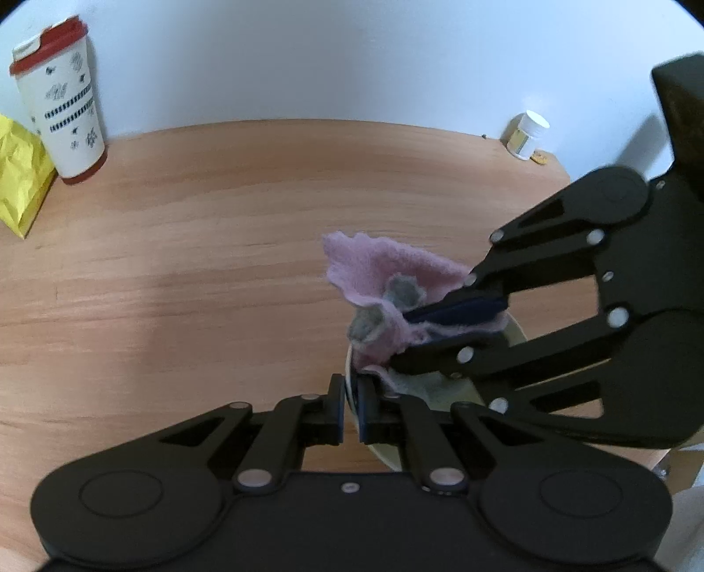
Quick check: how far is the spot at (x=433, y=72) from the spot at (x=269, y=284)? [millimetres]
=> 306mm
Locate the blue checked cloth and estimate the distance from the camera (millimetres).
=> The camera can't see the blue checked cloth from here.
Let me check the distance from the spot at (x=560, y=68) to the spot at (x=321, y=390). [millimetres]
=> 484mm
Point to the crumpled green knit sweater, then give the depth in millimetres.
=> I can't find the crumpled green knit sweater in this picture.
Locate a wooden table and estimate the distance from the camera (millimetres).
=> (x=198, y=286), 225mm
